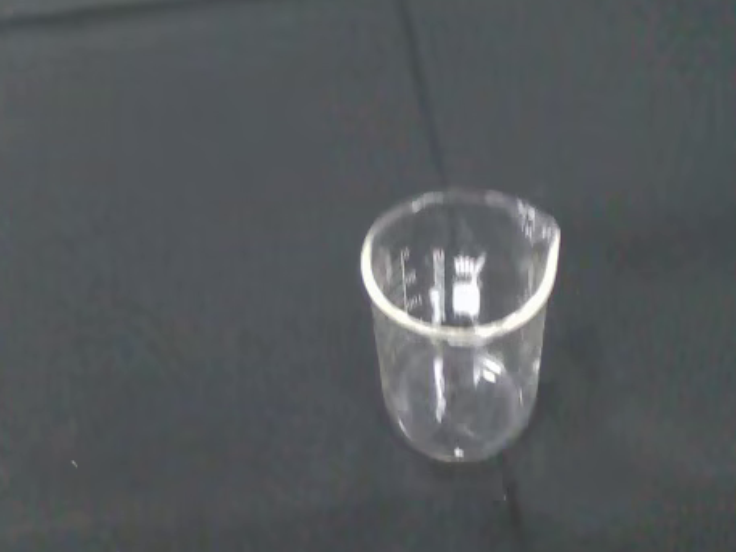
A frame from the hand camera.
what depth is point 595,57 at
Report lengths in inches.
21.6
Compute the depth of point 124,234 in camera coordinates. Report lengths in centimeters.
48.6
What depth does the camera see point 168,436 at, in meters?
0.412
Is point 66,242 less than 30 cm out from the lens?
No.
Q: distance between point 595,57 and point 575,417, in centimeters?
23.0
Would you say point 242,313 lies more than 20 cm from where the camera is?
Yes.
